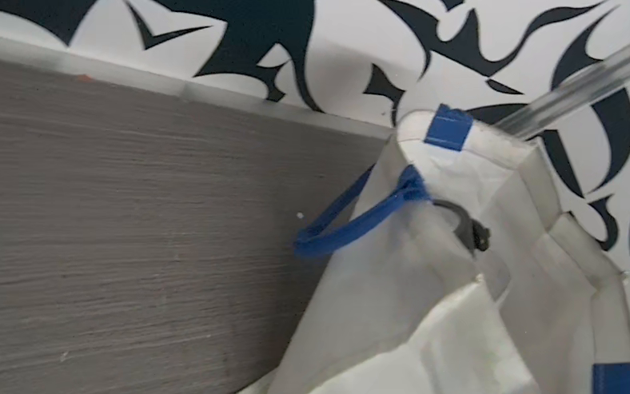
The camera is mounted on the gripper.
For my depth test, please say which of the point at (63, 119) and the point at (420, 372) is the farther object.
point at (63, 119)

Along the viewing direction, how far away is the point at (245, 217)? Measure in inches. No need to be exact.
21

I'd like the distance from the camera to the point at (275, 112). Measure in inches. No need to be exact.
25

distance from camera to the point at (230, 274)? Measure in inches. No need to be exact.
19

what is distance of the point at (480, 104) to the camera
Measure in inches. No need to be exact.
32

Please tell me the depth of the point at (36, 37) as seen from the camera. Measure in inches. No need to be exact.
18

